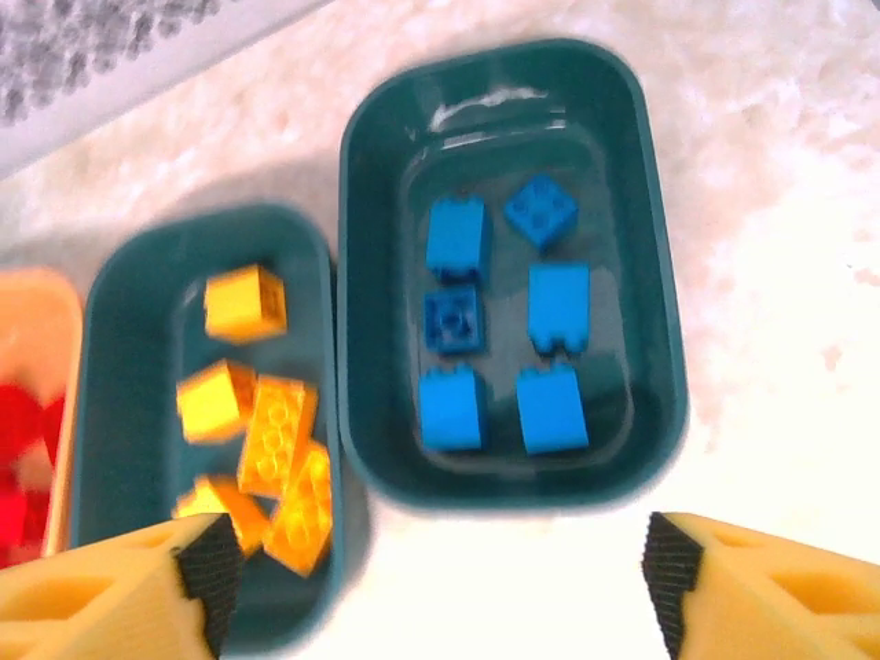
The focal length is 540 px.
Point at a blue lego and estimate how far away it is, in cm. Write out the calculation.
Position in the image: (547, 395)
Endpoints: (546, 371), (557, 450)
Apparent size = √((557 - 546)² + (450 - 371)²) = 80 px
True size ≈ 4.1 cm
Depth = focal length · true size / apparent size = 540 · 4.1 / 80 = 27.7 cm
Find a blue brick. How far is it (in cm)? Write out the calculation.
Position in the image: (557, 285)
Endpoints: (558, 264), (558, 344)
Apparent size = 344 - 264 = 80 px
True size ≈ 4.3 cm
Depth = focal length · true size / apparent size = 540 · 4.3 / 80 = 29.0 cm
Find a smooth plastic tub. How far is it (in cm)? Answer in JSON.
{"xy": [472, 124], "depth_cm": 34.2}
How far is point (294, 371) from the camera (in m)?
0.356
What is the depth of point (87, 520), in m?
0.309
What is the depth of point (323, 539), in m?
0.302
